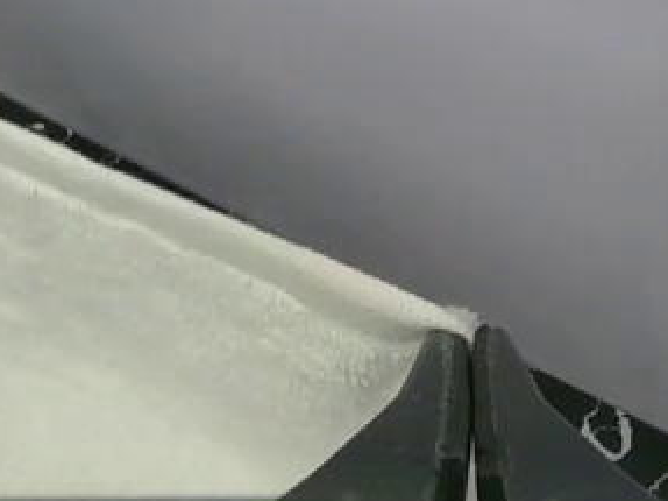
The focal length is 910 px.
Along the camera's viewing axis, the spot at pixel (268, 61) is 15.4 inches out.
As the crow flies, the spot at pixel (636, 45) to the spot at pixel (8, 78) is 17.2 inches.
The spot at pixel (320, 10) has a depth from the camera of 13.4 inches.
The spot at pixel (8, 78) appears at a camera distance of 23.1 inches.
